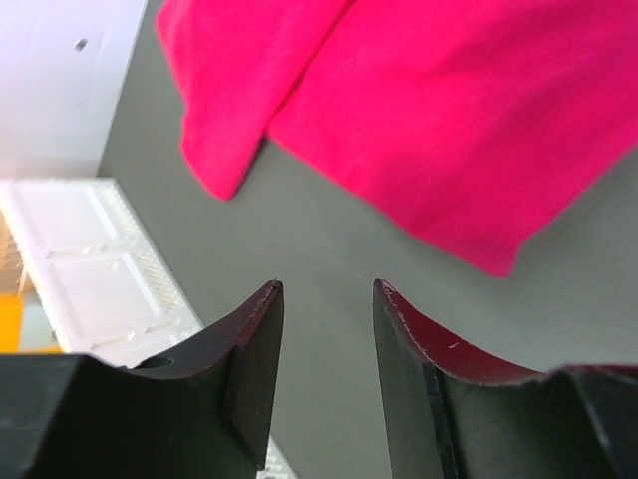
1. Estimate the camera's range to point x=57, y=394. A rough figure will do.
approx. 3 centimetres
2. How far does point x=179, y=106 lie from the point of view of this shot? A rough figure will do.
approx. 28 centimetres
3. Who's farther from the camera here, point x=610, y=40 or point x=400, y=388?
point x=610, y=40
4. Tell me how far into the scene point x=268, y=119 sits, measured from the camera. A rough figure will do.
approx. 21 centimetres
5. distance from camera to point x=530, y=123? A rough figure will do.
approx. 14 centimetres
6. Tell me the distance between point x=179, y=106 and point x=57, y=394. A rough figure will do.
approx. 29 centimetres
